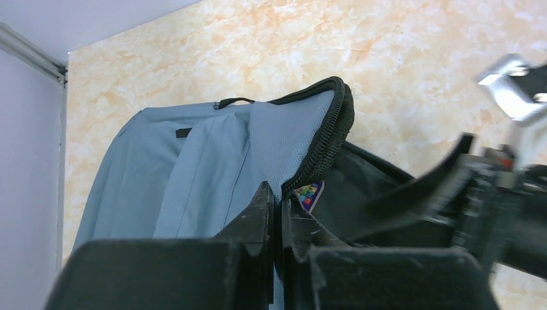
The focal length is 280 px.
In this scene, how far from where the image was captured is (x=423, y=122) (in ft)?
1.320

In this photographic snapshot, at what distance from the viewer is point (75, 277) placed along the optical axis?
3.2 centimetres

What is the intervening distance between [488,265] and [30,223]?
62.6cm

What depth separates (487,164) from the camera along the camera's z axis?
147 millimetres

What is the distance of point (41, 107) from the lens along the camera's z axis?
22.15 inches

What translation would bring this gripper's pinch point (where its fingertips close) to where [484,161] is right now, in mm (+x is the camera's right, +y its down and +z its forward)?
(112, -16, 1)

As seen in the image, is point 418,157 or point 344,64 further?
point 344,64

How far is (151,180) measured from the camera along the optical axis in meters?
0.394

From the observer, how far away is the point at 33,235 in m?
0.465

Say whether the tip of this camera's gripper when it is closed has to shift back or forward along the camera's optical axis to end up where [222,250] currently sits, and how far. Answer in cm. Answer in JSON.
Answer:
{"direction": "back", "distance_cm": 11.5}

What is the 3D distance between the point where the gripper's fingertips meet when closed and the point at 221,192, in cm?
20.2

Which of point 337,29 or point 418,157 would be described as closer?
point 418,157

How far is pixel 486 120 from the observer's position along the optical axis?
38.6cm

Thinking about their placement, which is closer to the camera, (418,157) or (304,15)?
(418,157)

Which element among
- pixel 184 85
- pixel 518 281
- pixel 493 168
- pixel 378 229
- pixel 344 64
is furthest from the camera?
pixel 184 85

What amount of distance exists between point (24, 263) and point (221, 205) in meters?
0.370

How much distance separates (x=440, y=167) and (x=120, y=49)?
62.1cm

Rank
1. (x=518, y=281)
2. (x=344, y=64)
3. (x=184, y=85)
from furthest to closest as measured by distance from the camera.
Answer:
(x=184, y=85), (x=344, y=64), (x=518, y=281)

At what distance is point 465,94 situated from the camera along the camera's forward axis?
0.404 metres

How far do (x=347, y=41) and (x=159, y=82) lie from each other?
35.2 centimetres

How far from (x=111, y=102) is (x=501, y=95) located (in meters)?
0.585

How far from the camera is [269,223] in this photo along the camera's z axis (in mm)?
93

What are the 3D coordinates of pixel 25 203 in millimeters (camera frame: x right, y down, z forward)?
(-432, 82, 471)

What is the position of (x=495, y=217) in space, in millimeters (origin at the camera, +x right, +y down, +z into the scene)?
(120, 35, 153)

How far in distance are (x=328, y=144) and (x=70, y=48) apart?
2.267ft

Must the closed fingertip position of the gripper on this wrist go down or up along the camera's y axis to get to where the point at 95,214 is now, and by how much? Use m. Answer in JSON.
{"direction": "down", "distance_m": 0.065}

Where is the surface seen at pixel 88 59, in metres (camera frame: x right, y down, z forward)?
(-0.400, -0.203, 0.583)
